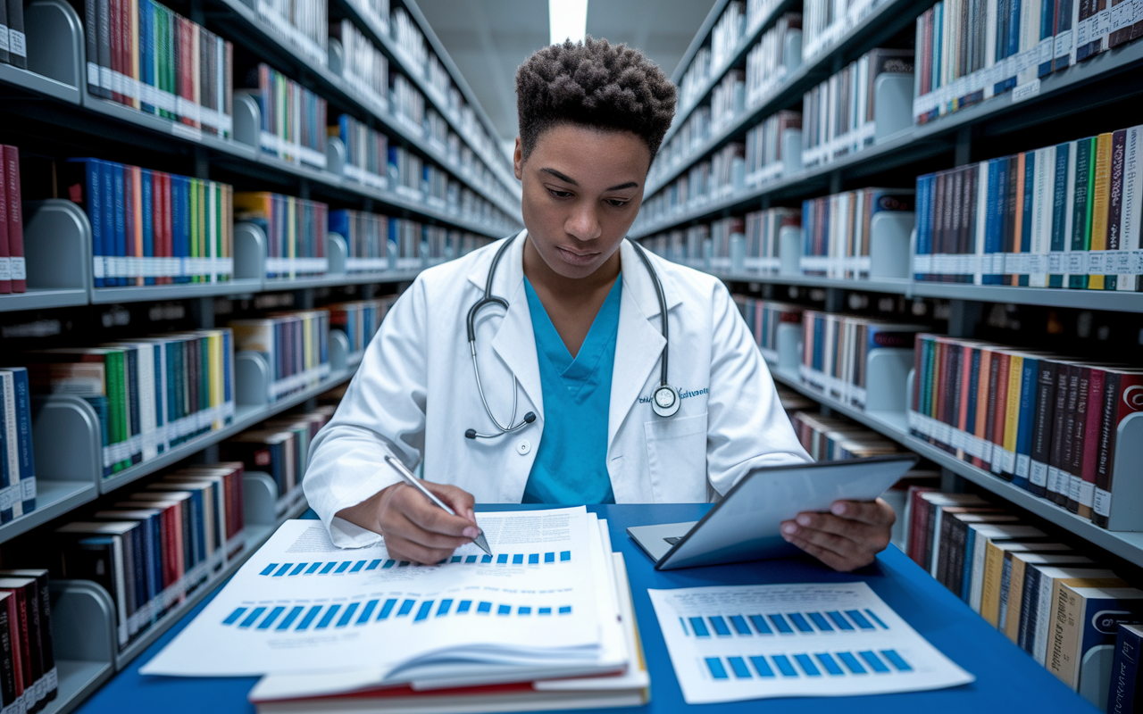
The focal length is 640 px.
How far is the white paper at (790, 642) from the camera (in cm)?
58.1
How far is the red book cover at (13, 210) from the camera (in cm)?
117.9
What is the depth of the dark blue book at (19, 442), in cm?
121.7
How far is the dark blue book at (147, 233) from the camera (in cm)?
157.6
